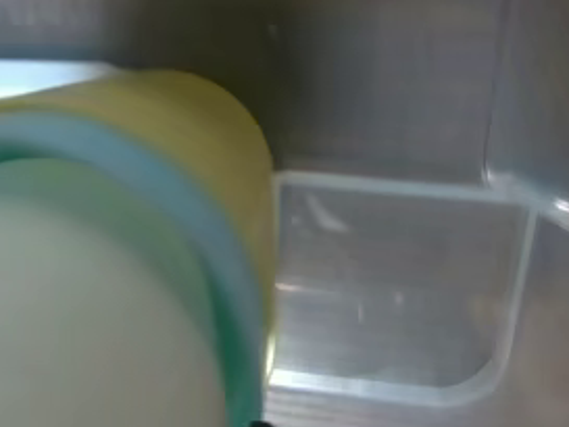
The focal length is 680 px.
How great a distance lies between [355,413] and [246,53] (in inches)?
4.75

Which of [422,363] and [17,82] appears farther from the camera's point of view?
[422,363]

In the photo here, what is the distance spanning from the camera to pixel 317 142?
19.9 cm

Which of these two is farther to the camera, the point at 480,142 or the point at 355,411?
the point at 355,411

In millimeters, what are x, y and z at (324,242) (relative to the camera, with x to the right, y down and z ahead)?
(11, 9, 208)

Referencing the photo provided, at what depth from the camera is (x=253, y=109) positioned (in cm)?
19.7

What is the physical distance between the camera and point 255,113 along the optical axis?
0.197 m

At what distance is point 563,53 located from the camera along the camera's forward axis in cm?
19.1

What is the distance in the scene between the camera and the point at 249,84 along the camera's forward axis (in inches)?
7.67

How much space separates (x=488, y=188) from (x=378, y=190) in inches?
1.23

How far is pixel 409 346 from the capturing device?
21.7 centimetres

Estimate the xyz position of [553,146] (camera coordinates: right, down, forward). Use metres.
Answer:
(0.075, -0.019, 0.198)

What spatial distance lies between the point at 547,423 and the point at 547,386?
1.4 centimetres

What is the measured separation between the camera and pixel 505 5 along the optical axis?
0.188 metres

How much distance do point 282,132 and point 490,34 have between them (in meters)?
0.062

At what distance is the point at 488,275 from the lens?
0.209 meters

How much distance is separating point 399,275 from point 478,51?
69 millimetres

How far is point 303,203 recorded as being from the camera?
20.4cm

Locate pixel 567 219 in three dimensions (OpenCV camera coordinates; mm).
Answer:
(81, 2, 203)
